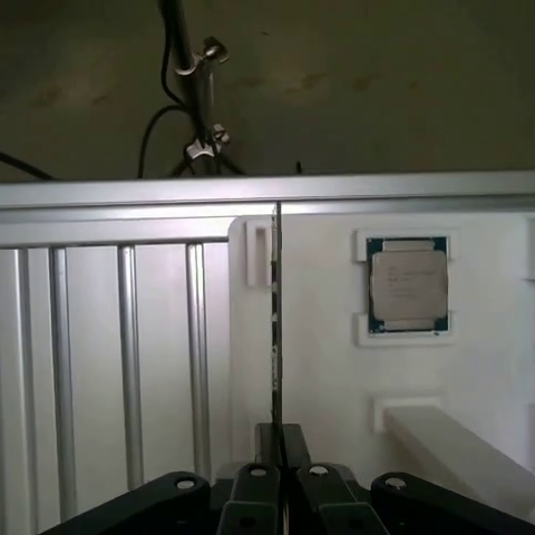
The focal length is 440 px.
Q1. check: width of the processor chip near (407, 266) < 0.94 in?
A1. no

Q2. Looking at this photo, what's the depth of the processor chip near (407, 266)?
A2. Its depth is about 24 cm.

